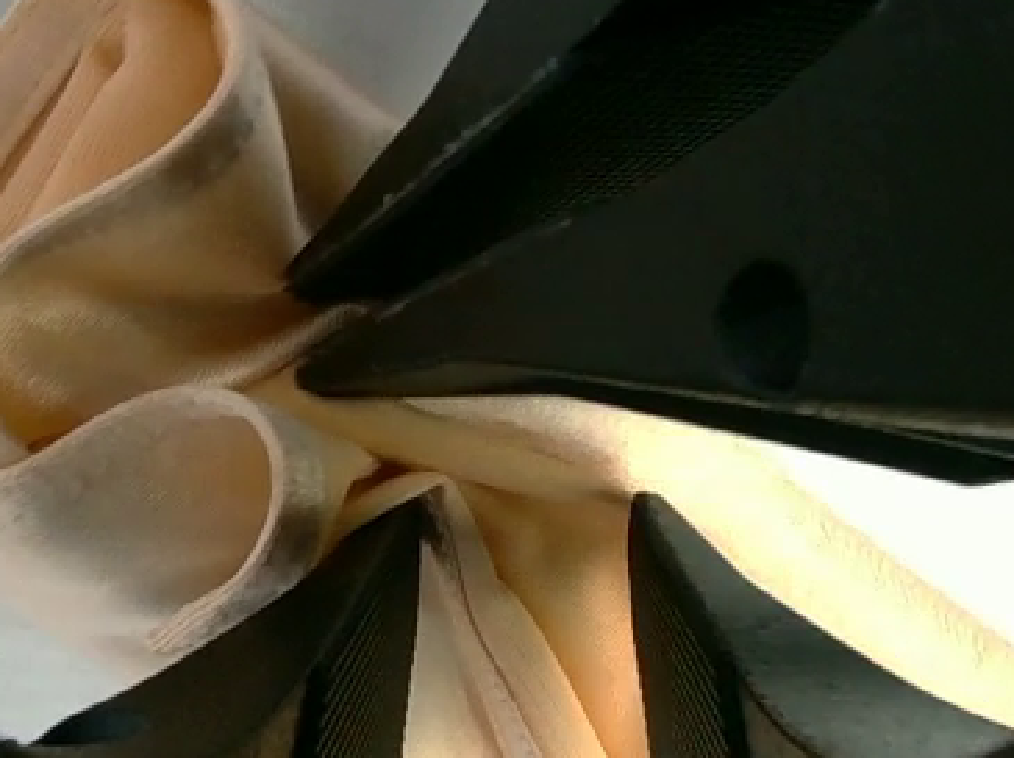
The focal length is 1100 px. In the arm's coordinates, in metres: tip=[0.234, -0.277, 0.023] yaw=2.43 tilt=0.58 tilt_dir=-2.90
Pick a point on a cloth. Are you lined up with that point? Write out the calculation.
Cloth: at (54, 337)
Going straight down, the gripper lands at: (517, 531)
Offset right in the image ≈ -0.053 m
Offset up in the image ≈ 0.037 m
Image right, in the arm's axes = (cos(yaw), sin(yaw)) = (cos(2.43), sin(2.43)) = (-0.757, 0.653)
Image up, in the arm's axes = (-sin(yaw), cos(yaw)) = (-0.653, -0.757)
Move = offset right × image right + offset up × image up = -0.053 × (-0.757, 0.653) + 0.037 × (-0.653, -0.757) = (0.016, -0.063) m
New position = tip + move = (0.234, -0.277) + (0.016, -0.063) = (0.250, -0.340) m
Length of the move = √(0.016² + (-0.063)²) = 0.065 m
Lined up (within 0.02 m)? 0.065 ≥ 0.02, so no
